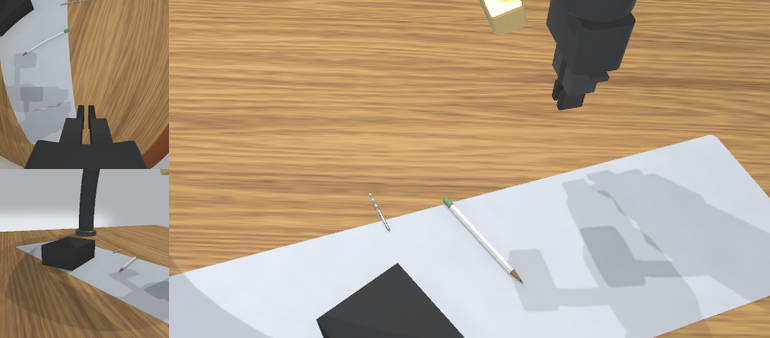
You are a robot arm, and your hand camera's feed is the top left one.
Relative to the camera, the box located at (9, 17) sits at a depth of 12.1cm.
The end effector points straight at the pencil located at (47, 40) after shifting 8.5cm left and 12.1cm up.
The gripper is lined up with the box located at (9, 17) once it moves 17.2cm left and 19.0cm up.
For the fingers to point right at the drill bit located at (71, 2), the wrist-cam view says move up.
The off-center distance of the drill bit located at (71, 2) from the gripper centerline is 3.3cm left.
